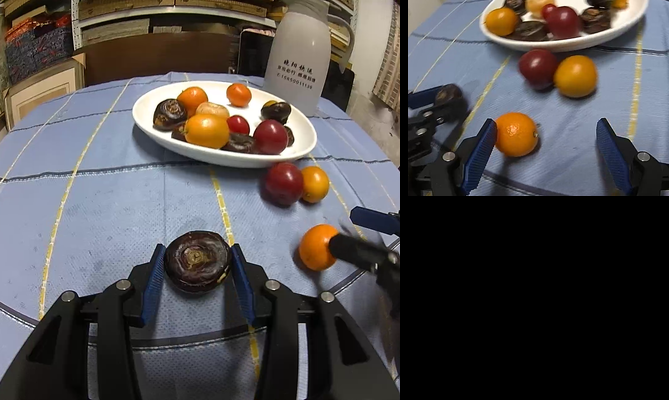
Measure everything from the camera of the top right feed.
[request] In this image, is the red fruit @ column 537, row 68 narrower than 7.5 centimetres?
[reply] yes
[request] Give me the depth of the small orange @ column 516, row 138.
[reply] 12.2 centimetres
